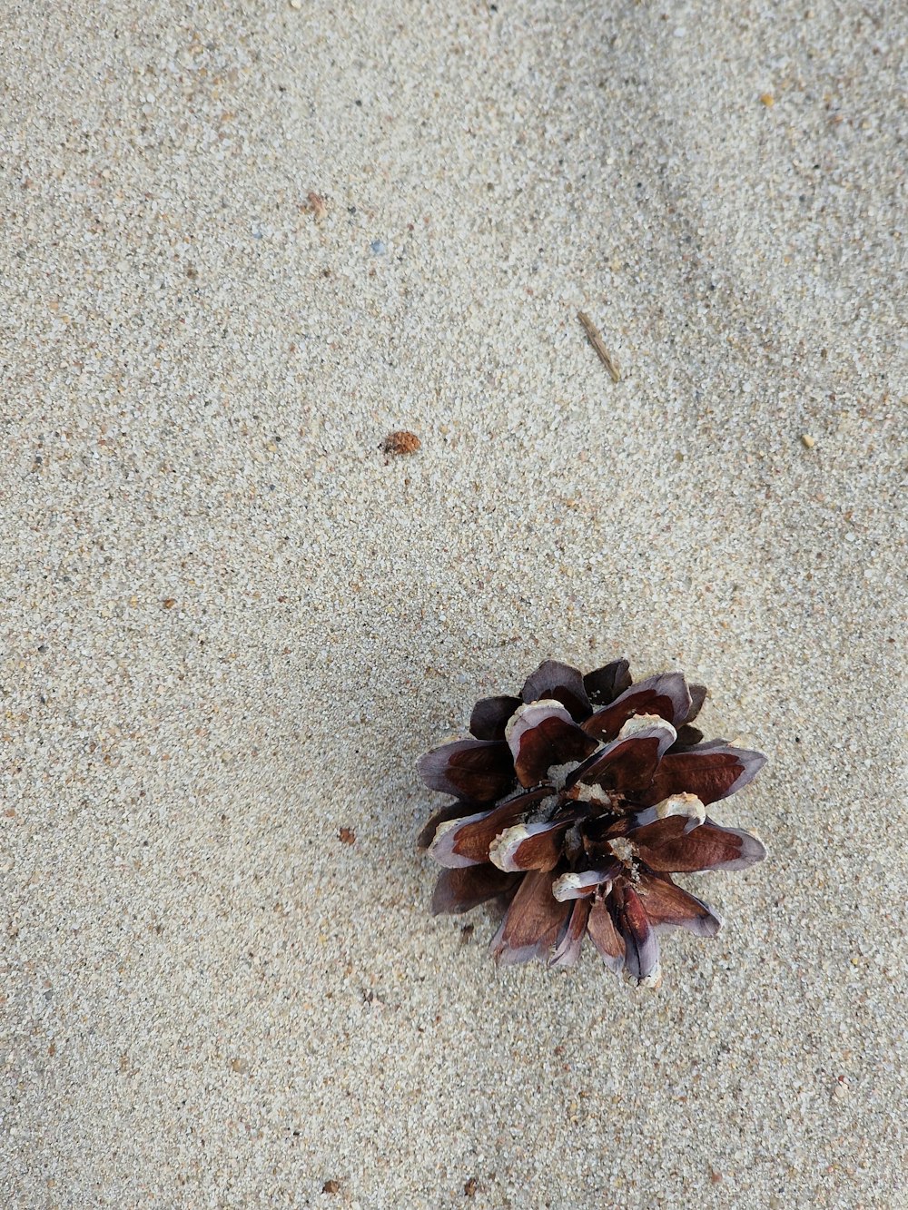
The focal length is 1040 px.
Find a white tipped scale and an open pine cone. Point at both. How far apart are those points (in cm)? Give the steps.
White tipped scale: at (533, 842), depth ≈ 18.6 cm
Open pine cone: at (587, 814), depth ≈ 19.1 cm
Difference in the image plane ≈ 1.1 cm
Depth difference = 19.1 - 18.6 = 0.5 cm
Distance = √(difference in the image plane² + depth difference²) = √(1.1² + 0.5²) = 1.2 cm
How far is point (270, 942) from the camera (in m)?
0.217
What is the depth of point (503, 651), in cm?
22.3
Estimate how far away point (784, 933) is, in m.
0.222
